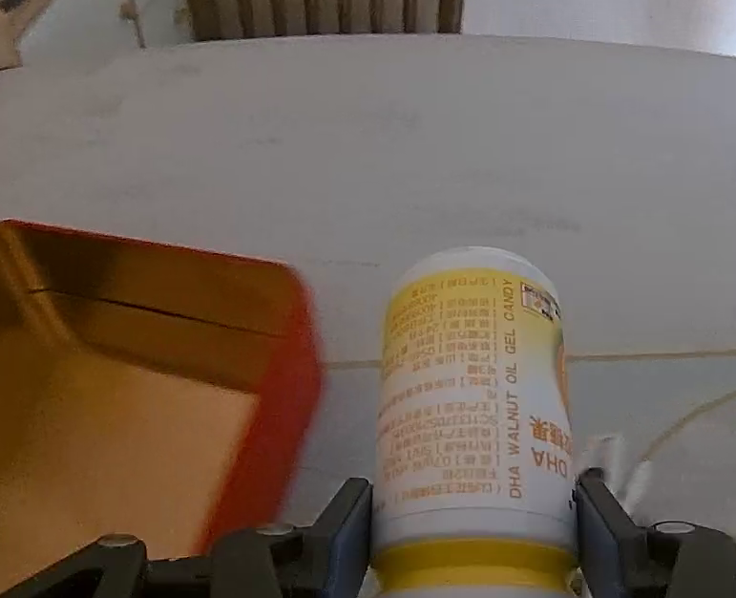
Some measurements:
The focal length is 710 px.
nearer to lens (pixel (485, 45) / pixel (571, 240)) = pixel (571, 240)
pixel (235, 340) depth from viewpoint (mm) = 331
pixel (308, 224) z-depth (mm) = 396
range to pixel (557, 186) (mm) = 406
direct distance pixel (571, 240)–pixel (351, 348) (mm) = 136
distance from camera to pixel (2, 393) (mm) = 336
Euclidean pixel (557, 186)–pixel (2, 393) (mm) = 331
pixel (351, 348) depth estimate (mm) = 339
